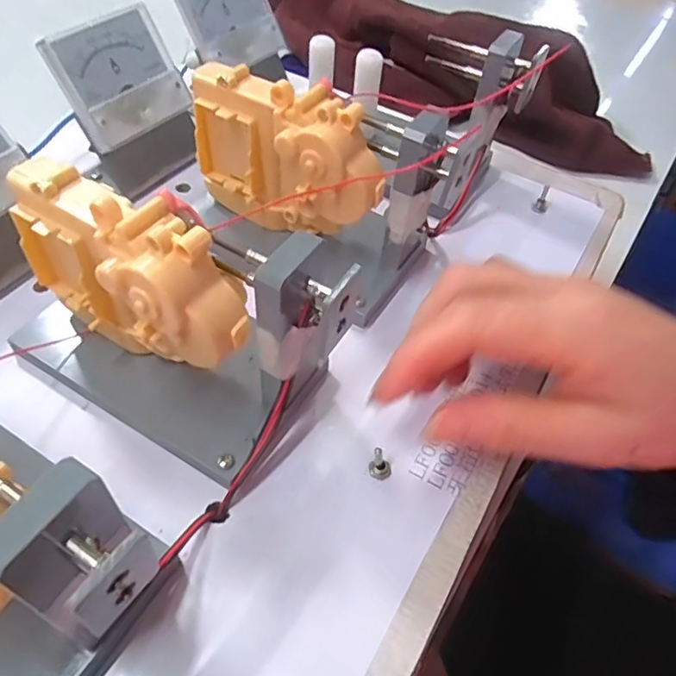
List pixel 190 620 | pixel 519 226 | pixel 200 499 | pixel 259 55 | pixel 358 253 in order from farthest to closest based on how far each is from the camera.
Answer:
pixel 259 55, pixel 519 226, pixel 358 253, pixel 200 499, pixel 190 620

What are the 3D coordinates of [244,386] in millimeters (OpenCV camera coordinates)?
(-39, 20, 233)

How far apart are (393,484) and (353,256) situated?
0.121 metres

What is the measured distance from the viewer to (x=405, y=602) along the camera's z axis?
0.634 ft

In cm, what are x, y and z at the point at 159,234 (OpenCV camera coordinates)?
(-5.7, -3.3, 17.9)

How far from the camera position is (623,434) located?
0.194 m

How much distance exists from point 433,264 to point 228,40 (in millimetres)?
191

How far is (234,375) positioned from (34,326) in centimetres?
9.3

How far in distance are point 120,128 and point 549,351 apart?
0.243 m

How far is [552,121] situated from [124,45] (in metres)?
0.349

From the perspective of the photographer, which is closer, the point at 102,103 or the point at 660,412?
the point at 660,412

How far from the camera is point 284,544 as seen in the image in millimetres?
201

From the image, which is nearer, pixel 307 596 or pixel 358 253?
pixel 307 596

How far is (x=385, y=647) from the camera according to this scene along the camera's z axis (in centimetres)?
18.4

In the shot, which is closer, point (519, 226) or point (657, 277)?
point (519, 226)

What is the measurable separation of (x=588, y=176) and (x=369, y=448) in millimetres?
378

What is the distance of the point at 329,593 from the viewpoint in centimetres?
19.3

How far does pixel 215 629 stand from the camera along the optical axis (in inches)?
7.17

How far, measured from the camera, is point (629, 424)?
0.193 m

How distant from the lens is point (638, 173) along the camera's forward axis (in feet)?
1.583

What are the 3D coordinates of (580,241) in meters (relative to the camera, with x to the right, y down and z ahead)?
(0.140, -0.055, 0.325)

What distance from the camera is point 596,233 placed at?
332 millimetres

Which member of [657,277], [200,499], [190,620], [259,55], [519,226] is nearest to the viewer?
[190,620]
